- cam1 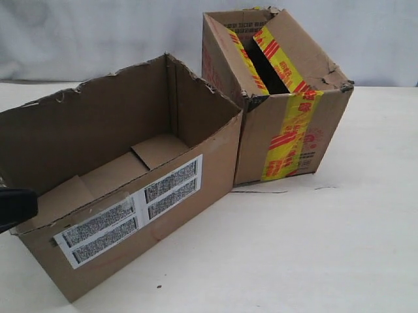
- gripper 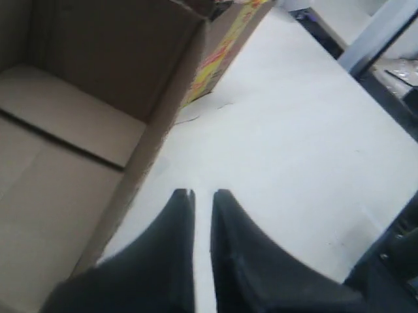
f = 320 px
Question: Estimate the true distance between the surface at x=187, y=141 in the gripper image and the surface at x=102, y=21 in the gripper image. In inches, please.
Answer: ~8.1 inches

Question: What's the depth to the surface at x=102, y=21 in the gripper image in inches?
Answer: ~15.1 inches

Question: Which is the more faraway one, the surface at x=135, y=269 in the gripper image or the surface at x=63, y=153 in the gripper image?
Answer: the surface at x=63, y=153 in the gripper image

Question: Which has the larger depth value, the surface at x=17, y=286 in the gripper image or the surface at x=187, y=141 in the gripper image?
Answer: the surface at x=187, y=141 in the gripper image

